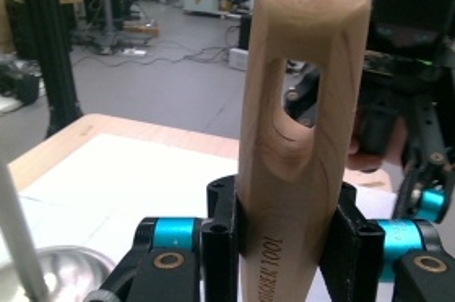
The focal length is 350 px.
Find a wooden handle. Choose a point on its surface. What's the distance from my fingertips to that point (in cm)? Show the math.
Where the fingertips would meet: pixel (276, 208), depth ≈ 11.2 cm
Wooden handle: pixel (309, 30), depth ≈ 6.5 cm
Forward = object depth − fingertip depth = 6.5 − 11.2 = -4.7 cm
Right of the fingertips ≈ 0.2 cm
Down from the fingertips ≈ -3.6 cm
Straight-line distance = √(forward² + right² + down²) = √((-4.7)² + 0.2² + (-3.6)²) = 5.9 cm
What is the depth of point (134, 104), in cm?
225.7
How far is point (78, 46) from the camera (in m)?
3.205
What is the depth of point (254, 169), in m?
0.083
